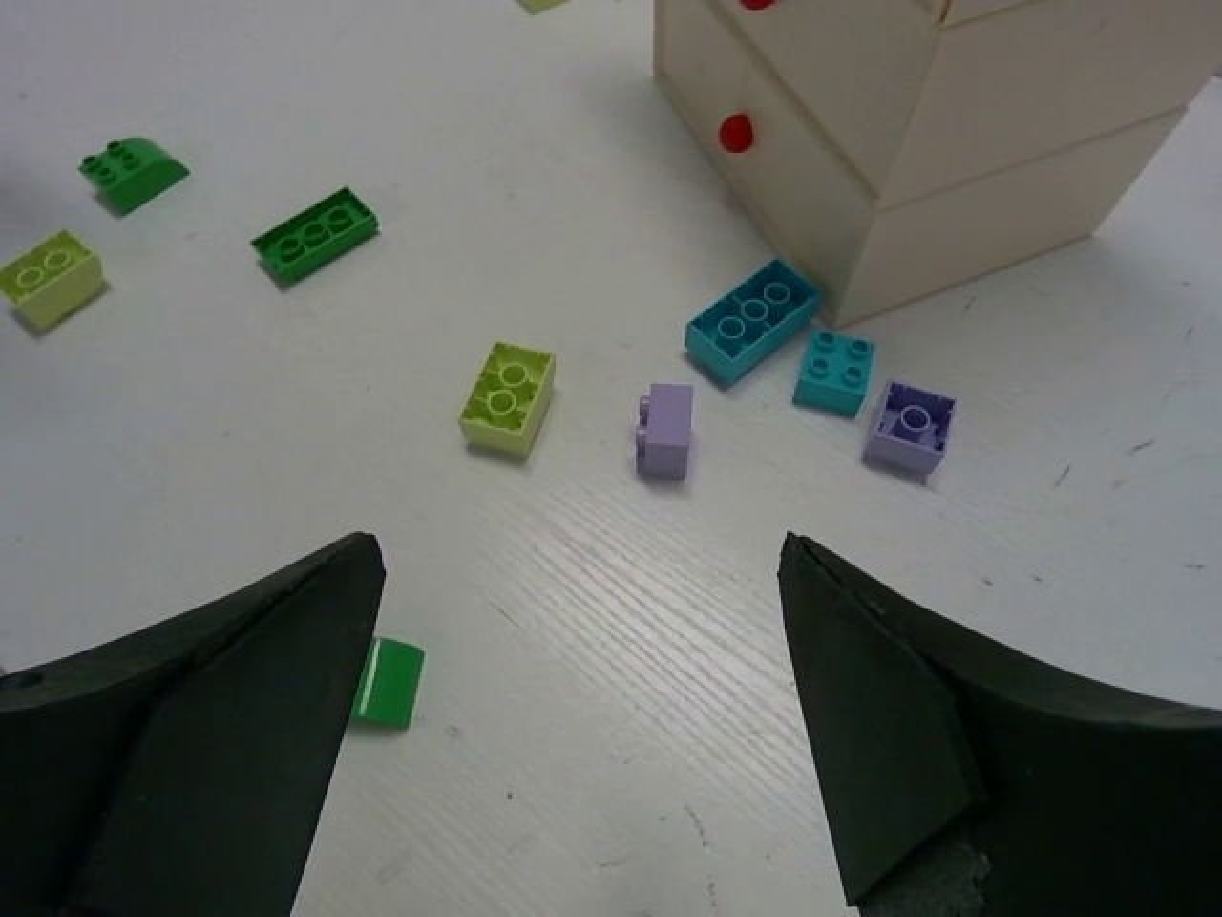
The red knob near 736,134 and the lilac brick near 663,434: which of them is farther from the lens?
the red knob
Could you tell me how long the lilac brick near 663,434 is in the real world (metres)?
0.043 m
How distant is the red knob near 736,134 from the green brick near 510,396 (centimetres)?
18.9 cm
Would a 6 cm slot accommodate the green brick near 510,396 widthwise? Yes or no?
yes
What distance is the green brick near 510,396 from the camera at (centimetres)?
34.9 cm
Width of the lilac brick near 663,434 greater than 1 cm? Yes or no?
yes
